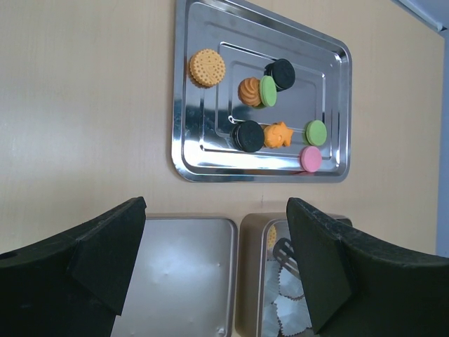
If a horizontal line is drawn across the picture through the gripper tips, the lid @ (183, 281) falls below it.
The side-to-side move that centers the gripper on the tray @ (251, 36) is 4.4 cm to the right.
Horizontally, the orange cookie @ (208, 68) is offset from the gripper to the left.
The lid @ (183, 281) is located 24.5 cm from the end effector's fingertips.
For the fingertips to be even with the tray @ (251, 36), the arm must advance 33.1 cm.
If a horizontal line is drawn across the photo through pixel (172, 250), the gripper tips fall above it.
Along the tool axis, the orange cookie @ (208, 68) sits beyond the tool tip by 24.8 cm.
